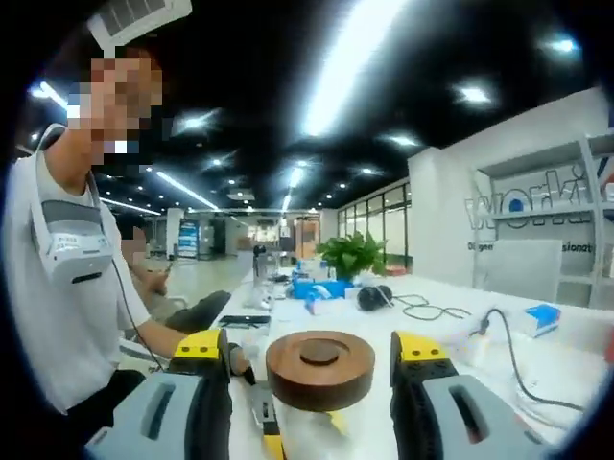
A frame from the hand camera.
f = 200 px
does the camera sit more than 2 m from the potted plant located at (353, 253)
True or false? false
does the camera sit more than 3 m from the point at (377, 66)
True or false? false
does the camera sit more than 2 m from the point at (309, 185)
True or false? true
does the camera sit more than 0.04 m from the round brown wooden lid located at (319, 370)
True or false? true
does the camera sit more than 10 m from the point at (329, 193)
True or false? false
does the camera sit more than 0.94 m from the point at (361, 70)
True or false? true
